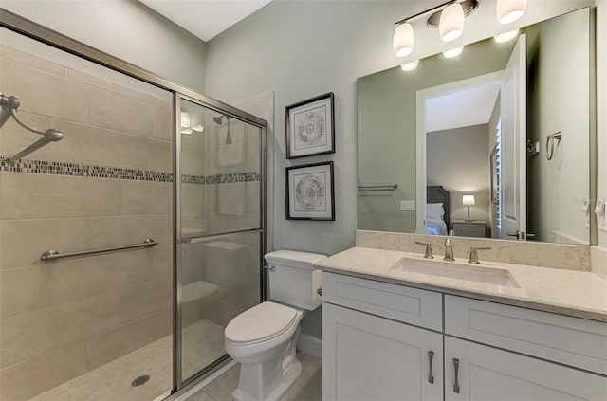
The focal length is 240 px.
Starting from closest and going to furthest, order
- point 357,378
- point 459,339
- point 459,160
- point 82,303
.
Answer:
1. point 459,339
2. point 357,378
3. point 459,160
4. point 82,303

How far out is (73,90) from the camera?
1589 millimetres

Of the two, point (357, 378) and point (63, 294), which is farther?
point (63, 294)

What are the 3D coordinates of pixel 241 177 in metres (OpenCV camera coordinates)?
(-0.50, -0.18, 1.96)

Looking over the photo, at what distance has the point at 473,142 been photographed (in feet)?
4.20

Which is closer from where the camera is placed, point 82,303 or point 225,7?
point 82,303

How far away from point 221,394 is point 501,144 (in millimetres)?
2094

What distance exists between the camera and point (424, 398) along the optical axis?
0.92 meters

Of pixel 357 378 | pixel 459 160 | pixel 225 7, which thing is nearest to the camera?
pixel 357 378

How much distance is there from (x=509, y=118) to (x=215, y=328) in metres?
2.23

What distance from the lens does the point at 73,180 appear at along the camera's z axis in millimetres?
1586

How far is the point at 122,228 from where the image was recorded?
1.82 meters

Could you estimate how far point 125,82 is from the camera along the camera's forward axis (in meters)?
1.86

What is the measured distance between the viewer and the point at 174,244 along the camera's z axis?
1452 mm

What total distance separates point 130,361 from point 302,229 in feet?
5.14

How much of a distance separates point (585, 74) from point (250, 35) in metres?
2.25

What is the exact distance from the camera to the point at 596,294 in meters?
0.79

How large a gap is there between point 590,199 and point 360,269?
0.99m

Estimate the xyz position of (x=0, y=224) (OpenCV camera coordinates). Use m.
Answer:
(-1.66, 0.13, 1.33)

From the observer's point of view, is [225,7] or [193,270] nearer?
[193,270]

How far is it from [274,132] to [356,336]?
159 centimetres

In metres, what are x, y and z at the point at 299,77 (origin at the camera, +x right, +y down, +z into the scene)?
(-0.03, -0.96, 1.89)

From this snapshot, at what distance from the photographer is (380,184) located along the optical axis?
1.55m
